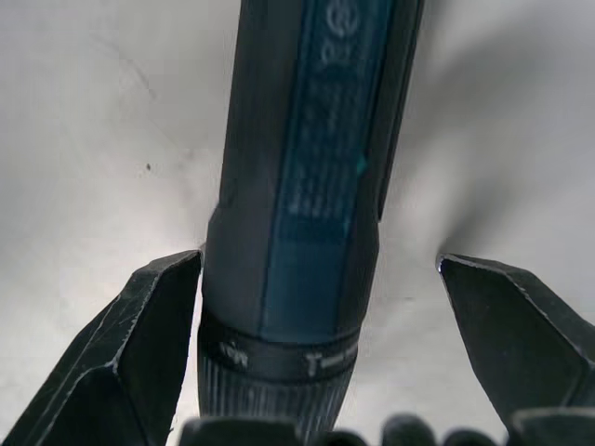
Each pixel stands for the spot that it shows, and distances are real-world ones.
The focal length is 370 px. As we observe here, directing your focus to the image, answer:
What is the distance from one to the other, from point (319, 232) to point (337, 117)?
20 mm

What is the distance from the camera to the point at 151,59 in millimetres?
90

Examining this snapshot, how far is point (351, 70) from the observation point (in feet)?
0.202

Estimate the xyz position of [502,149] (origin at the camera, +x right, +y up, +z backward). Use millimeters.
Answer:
(52, 18, -93)

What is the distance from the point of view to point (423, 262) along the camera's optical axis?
0.334ft

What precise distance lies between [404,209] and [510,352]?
0.041m

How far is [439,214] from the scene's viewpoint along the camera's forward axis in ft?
0.323

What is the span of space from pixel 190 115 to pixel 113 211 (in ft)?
0.115

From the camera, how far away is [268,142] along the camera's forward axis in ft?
0.211

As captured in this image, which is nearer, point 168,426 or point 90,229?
point 168,426

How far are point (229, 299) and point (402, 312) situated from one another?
0.175 ft

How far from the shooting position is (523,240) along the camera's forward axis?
0.099 meters

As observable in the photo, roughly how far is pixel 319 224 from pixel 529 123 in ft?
0.213

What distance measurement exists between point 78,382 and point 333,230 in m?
0.047

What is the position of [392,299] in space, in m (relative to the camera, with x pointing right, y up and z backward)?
(0.026, -0.022, -0.103)

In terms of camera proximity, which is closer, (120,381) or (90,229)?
(120,381)

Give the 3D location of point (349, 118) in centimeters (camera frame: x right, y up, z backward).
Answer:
(0.8, 1.8, -6.3)

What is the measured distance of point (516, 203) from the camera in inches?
3.82

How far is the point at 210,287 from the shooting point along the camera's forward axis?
0.079 m

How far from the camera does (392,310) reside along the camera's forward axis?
103 millimetres

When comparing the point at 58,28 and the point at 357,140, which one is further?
the point at 58,28
